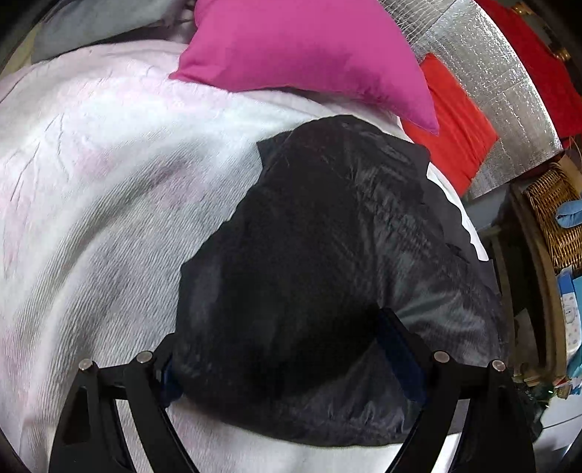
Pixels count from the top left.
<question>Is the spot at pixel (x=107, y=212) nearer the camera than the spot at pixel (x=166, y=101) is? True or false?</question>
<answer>True</answer>
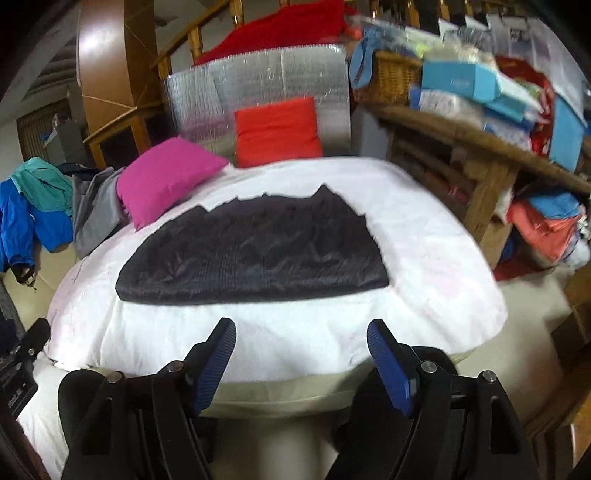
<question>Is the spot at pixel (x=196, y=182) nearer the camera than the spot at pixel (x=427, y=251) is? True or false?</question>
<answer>False</answer>
